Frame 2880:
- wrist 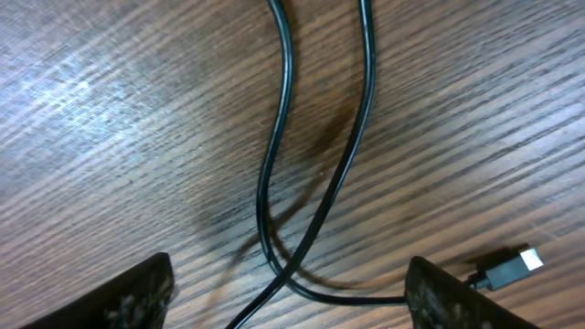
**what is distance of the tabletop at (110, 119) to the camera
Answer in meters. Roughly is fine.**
~0.09 meters.

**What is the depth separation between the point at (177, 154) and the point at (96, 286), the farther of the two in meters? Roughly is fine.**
~0.02 meters.

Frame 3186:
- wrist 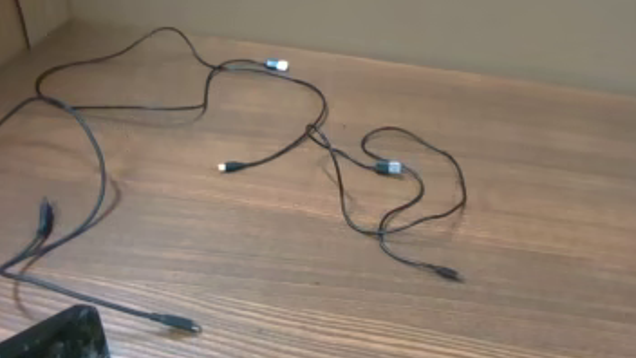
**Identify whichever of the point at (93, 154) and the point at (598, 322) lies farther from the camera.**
The point at (93, 154).

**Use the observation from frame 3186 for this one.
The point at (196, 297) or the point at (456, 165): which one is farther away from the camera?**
The point at (456, 165).

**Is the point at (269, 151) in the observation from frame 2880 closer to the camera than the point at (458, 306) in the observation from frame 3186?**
Yes.

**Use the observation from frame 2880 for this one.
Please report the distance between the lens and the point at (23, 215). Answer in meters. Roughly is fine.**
~0.11 meters.

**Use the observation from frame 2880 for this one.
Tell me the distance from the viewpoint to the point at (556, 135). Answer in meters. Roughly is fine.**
~0.10 meters.

